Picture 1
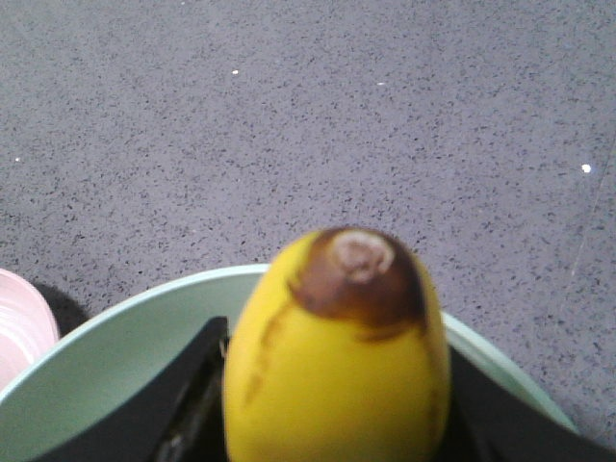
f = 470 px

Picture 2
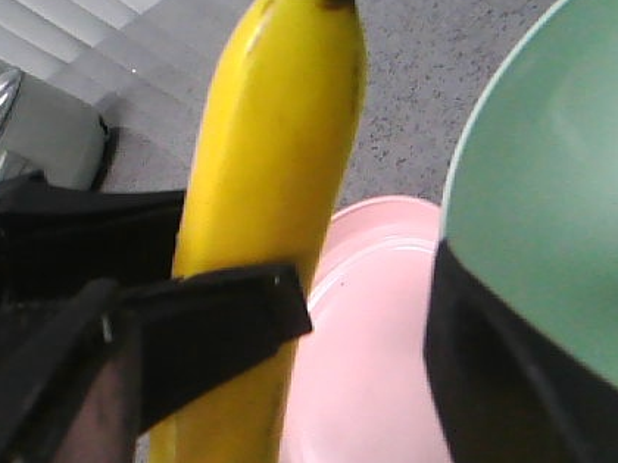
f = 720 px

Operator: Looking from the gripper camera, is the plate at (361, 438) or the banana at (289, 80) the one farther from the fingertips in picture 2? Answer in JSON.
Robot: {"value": "plate"}
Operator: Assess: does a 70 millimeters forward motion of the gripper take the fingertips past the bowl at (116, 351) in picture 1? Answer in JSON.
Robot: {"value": true}
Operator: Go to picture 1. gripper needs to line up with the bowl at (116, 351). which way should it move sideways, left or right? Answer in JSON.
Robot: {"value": "left"}
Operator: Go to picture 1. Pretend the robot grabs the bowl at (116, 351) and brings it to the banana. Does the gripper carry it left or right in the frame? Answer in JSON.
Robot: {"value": "right"}
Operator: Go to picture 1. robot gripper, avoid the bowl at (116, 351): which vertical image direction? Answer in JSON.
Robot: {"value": "up"}
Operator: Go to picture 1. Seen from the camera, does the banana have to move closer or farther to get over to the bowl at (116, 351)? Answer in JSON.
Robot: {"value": "farther"}
